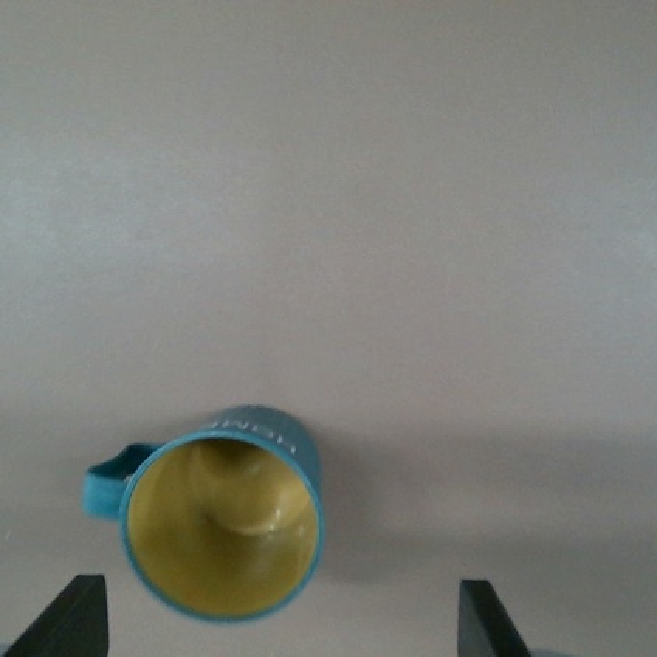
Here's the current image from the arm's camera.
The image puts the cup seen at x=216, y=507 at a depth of 13.4in.
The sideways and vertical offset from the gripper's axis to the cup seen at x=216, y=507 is 2.0in left and 1.4in down.
